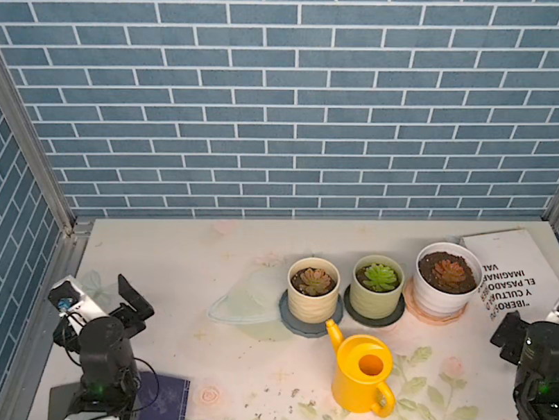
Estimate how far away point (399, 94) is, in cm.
101.3
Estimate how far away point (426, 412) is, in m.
0.927
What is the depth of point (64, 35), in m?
0.921
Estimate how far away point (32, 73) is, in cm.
97.8
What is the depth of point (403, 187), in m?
1.199
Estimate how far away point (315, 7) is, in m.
0.883
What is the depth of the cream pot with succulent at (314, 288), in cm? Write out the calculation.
Edges: (314, 254), (314, 323)
Actual span ≈ 13.9 cm
Span in the image = 323 − 254 = 69 px
Focal length ≈ 510 px
Distance from the camera = focal length × actual span / span in the image = 510 × 13.9 / 69 = 102.7 cm
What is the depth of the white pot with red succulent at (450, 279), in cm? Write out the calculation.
Edges: (450, 243), (450, 315)
Actual span ≈ 15.0 cm
Span in the image = 315 − 243 = 72 px
Distance from the camera = focal length × actual span / span in the image = 510 × 15.0 / 72 = 106.2 cm
